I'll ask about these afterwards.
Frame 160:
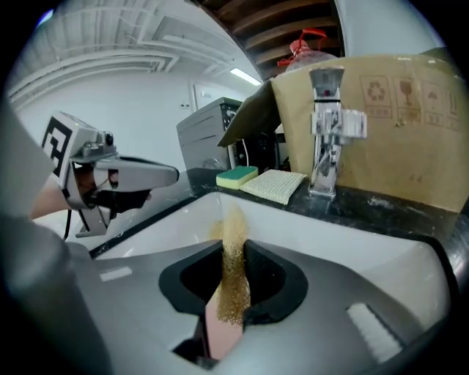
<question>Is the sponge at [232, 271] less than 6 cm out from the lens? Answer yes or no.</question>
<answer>No</answer>
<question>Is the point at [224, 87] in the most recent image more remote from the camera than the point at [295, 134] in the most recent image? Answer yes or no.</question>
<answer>Yes</answer>
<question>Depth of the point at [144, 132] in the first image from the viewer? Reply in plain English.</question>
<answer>Roughly 142.4 cm from the viewpoint.</answer>
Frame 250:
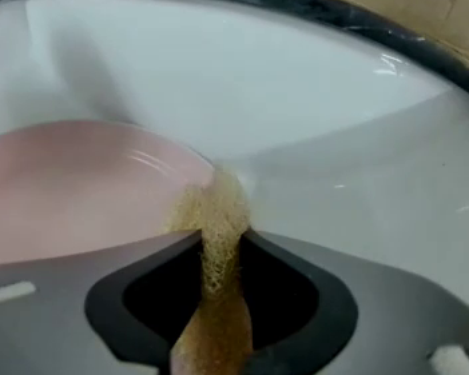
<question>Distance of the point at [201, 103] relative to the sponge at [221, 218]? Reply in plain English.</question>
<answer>The distance is about 8.6 cm.</answer>
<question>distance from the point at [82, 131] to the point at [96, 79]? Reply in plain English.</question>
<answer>Approximately 5.2 cm.</answer>
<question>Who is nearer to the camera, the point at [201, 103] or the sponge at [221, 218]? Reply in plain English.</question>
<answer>The sponge at [221, 218], it seems.</answer>
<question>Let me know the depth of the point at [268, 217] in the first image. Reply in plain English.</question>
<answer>Looks like 19.7 cm.</answer>
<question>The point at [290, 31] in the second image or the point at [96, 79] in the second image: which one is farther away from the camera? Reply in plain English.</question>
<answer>That's the point at [96, 79] in the second image.</answer>
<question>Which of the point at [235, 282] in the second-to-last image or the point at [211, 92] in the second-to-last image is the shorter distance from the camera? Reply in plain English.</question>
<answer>The point at [235, 282] in the second-to-last image is closer to the camera.</answer>
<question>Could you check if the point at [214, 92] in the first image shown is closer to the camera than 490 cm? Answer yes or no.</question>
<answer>Yes</answer>
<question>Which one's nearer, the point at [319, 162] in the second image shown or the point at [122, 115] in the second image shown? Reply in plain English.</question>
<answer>The point at [319, 162] in the second image shown is closest.</answer>
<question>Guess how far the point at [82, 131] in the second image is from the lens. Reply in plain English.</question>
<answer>It's about 15.4 cm away.</answer>
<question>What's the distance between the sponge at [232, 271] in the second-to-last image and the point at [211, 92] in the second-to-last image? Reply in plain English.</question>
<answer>~322.2 cm</answer>
